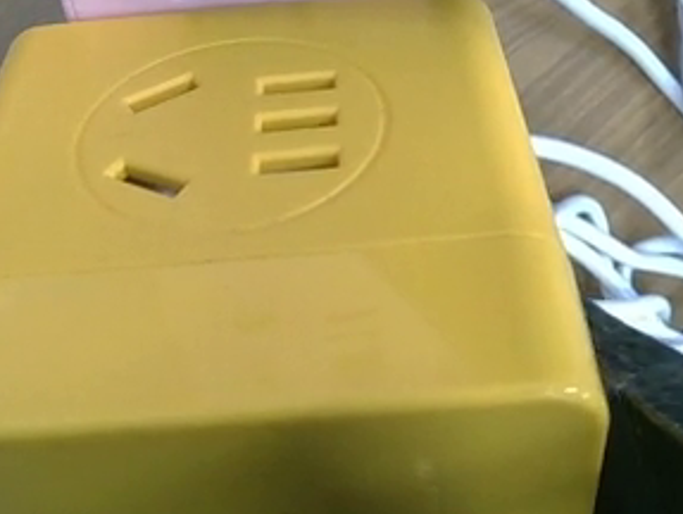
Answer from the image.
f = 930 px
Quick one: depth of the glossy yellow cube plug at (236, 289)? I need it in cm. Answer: 8.0 cm
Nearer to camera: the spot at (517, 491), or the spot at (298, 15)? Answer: The spot at (517, 491)
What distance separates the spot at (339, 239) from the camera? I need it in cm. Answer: 8.3 cm
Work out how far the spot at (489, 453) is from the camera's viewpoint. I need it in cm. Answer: 7.5 cm
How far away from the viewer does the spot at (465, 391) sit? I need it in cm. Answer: 7.2 cm
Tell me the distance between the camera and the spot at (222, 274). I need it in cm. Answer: 8.1 cm
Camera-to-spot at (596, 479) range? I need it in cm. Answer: 7.8 cm
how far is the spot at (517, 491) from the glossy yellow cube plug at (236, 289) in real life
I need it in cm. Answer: 2.8 cm
